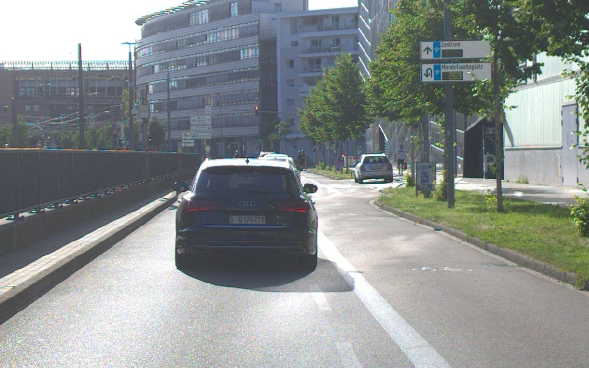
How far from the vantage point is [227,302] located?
17.0 m

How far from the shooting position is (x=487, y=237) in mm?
28359

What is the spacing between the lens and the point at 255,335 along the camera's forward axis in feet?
45.4

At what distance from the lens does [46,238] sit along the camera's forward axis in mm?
23929

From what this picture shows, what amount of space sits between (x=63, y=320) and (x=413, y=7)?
42.5 metres

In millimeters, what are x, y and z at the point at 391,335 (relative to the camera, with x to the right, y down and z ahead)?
(822, 1275, 14018)

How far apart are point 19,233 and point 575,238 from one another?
32.0 feet

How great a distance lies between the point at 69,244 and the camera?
24488mm

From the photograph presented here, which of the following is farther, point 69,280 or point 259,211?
point 259,211

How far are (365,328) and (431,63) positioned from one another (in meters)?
32.1

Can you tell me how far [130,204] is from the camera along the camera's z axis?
3878 centimetres

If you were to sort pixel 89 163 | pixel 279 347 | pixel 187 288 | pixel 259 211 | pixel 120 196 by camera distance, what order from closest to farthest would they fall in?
pixel 279 347 → pixel 187 288 → pixel 259 211 → pixel 89 163 → pixel 120 196

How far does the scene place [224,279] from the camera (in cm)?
1996

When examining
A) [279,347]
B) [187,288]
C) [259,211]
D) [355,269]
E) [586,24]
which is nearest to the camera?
[279,347]

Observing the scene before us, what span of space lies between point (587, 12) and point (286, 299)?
11.0m

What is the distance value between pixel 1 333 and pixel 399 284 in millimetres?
6774

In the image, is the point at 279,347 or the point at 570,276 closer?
the point at 279,347

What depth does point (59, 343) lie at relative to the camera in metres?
13.2

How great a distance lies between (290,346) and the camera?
1304 centimetres

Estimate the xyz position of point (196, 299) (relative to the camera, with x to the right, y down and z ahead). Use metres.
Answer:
(-1.03, 1.20, 17.36)

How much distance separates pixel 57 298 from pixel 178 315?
7.06ft

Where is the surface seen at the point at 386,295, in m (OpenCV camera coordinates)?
(1.00, 1.20, 17.99)

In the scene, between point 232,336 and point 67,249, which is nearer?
point 232,336
